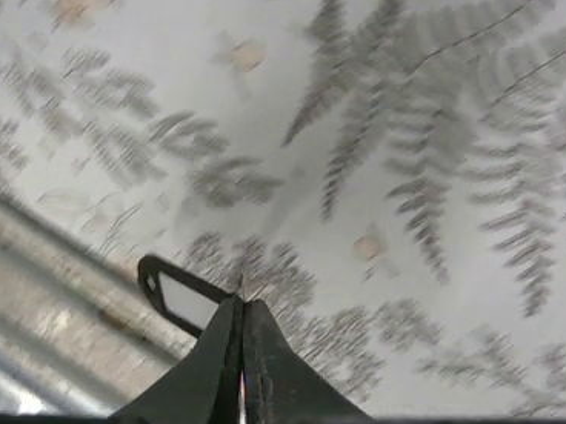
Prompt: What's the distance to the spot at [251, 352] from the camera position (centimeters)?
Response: 10.6

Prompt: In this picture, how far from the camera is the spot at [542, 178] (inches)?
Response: 7.3

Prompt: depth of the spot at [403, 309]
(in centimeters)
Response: 20.3

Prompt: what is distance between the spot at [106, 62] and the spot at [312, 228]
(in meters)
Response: 0.090

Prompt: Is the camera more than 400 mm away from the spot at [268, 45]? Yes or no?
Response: No

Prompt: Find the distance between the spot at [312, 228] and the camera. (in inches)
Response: 8.0

